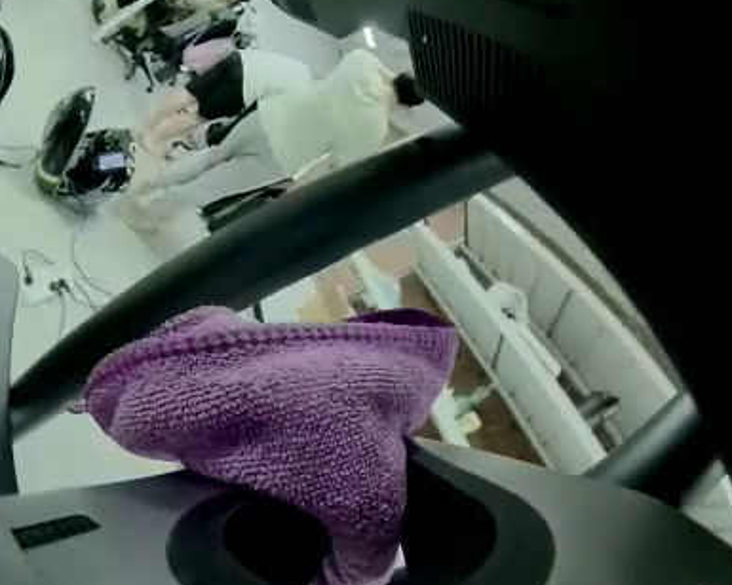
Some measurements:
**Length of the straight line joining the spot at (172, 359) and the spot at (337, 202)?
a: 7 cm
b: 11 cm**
b

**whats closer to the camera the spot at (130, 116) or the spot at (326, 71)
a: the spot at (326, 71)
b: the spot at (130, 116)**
b

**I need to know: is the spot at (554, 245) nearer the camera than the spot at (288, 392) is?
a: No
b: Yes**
a

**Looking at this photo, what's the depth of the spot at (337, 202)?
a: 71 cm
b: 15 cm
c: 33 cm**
b

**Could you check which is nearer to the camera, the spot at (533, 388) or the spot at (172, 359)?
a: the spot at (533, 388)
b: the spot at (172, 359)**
b

